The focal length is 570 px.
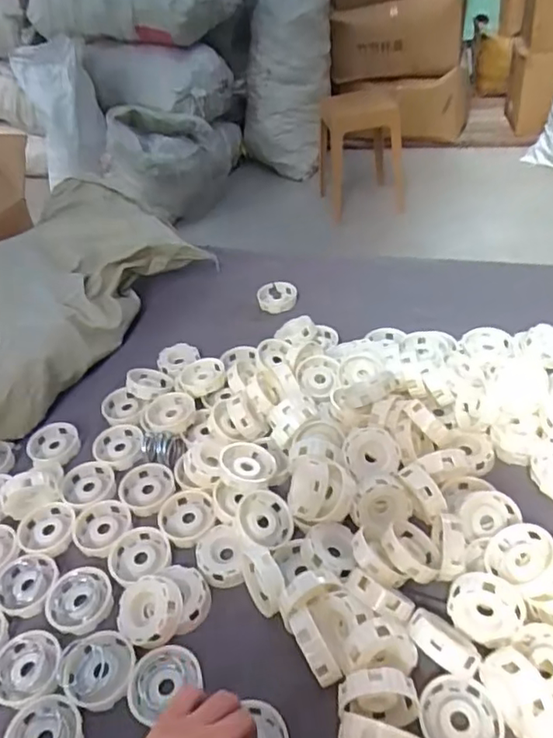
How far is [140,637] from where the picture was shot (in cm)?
49.8

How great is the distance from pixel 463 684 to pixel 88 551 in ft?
1.213

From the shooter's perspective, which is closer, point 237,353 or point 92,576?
point 92,576

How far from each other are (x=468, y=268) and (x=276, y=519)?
0.550 metres

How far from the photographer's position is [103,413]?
0.702 m

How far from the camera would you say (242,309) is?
868mm

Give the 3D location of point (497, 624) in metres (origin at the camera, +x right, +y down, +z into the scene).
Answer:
(0.183, 0.212, 0.472)

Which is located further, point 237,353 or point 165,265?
point 165,265

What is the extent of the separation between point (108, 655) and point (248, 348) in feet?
1.323

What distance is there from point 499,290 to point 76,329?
25.15 inches

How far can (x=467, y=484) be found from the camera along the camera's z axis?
59.6cm

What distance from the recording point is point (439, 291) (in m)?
0.896

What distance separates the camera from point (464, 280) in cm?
90.1

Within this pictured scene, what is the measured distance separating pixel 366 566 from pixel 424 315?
1.637ft

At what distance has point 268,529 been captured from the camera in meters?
0.562

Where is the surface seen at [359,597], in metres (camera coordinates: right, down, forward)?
(0.069, 0.189, 0.473)

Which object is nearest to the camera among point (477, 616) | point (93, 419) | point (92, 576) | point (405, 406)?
point (477, 616)

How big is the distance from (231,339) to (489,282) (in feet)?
1.401

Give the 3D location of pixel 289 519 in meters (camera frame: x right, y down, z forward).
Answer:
(0.013, 0.150, 0.569)

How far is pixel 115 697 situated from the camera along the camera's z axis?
0.477 meters

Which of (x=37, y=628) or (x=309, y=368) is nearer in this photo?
(x=37, y=628)

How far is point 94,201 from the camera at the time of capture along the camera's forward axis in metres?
0.914

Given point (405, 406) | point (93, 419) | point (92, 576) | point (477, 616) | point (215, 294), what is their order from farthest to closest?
point (215, 294), point (93, 419), point (405, 406), point (92, 576), point (477, 616)
